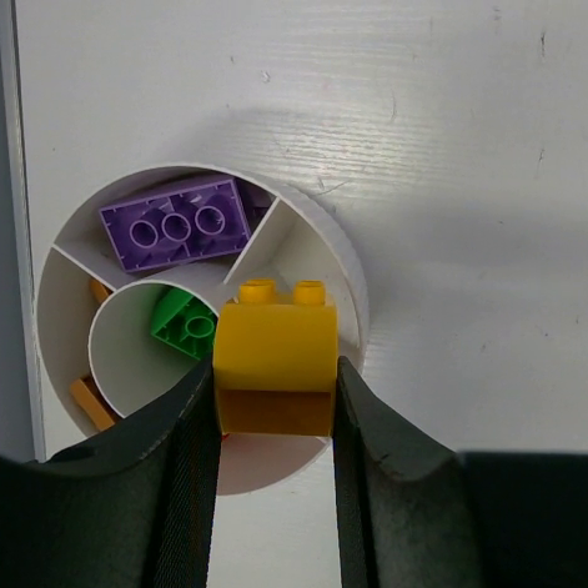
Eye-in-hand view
Query: Imagine showing someone this image flipped left-to-right; which object would they see farther left, the orange brick @ (90, 402) or the green brick @ (186, 327)?
a) the green brick
b) the orange brick
Result: a
Query: If you walked around to the far side and faced the camera, would the orange brick @ (90, 402) be on your left or right relative to the green brick @ (186, 327)?
a) right
b) left
Result: a
Query: With a gradient filter shading the upper part of the frame, which of the green brick @ (186, 327) or the purple brick @ (174, 222) receives heavier shading?
a) the green brick
b) the purple brick
Result: b
Query: Which sideways nudge to the purple brick @ (174, 222) is the risky one with the yellow brick @ (276, 343) nearby, left or right from the camera's view?
a) right
b) left
Result: a
Query: If the camera fired its flash, would the yellow brick @ (276, 343) catch more of that light than the purple brick @ (174, 222)?
a) yes
b) no
Result: a
Query: If the camera's far clipping plane were pulled steadily inward, which of the orange brick @ (90, 402) or the yellow brick @ (276, 343) would get clipped first?
a) the yellow brick
b) the orange brick
Result: b
